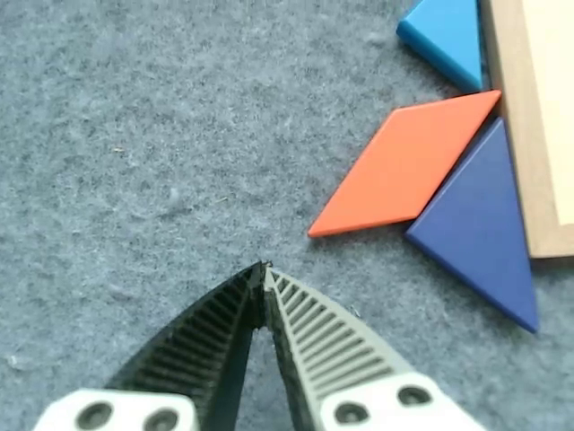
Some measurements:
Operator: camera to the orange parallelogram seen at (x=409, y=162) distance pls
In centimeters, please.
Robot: 12.5
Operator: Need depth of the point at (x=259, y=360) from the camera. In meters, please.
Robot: 0.135
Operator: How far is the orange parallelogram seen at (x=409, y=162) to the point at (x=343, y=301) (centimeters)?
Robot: 4.9
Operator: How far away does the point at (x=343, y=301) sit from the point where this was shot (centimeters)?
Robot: 13.3
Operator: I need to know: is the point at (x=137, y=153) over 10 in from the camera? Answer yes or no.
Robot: no
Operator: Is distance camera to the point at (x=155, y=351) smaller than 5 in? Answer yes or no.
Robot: yes
